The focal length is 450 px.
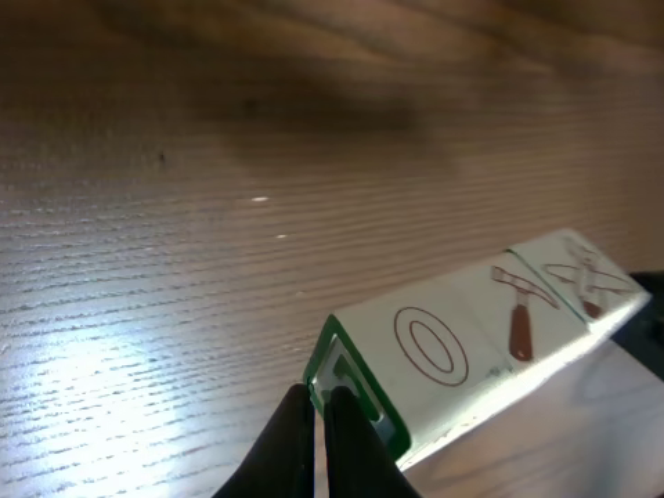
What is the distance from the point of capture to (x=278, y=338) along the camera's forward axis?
0.626 ft

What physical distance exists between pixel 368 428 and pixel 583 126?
24.7 cm

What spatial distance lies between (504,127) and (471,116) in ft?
0.078

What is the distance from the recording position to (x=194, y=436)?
18.2cm

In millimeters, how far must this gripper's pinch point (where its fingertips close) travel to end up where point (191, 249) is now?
90

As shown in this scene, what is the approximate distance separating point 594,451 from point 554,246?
12.54 inches

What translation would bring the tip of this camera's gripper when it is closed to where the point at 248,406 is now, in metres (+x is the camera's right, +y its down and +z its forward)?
(-0.033, 0.034, 0.096)

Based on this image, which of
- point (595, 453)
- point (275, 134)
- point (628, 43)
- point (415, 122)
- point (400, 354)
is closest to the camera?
point (400, 354)

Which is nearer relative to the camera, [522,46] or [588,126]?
[522,46]

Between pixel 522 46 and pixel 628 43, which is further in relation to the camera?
pixel 628 43

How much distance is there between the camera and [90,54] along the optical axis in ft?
0.442

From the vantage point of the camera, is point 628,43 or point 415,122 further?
point 628,43

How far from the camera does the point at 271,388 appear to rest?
0.195 m

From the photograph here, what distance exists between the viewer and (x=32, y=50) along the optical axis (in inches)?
5.02

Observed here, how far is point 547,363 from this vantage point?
9.8cm

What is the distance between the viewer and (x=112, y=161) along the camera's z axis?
14.5 cm

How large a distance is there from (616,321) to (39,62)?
0.578 feet

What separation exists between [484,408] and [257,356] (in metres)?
0.116

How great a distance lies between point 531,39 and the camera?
0.725 ft

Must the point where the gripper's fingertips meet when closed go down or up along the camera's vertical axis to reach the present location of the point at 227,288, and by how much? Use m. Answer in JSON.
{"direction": "up", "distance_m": 0.019}

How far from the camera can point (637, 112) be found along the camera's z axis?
0.906ft

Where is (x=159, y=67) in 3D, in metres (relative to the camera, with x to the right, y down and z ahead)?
(-0.056, -0.059, 0.145)

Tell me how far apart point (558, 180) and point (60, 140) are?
0.243 meters

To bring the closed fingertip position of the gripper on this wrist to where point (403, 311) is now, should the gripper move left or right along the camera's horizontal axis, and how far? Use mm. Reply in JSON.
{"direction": "right", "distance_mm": 18}

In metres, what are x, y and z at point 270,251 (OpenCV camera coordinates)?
(-0.025, 0.001, 0.180)

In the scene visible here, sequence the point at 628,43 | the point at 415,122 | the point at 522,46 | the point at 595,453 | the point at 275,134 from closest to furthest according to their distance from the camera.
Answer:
the point at 275,134
the point at 415,122
the point at 522,46
the point at 628,43
the point at 595,453

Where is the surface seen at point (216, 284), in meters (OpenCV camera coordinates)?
(-0.045, 0.014, 0.172)
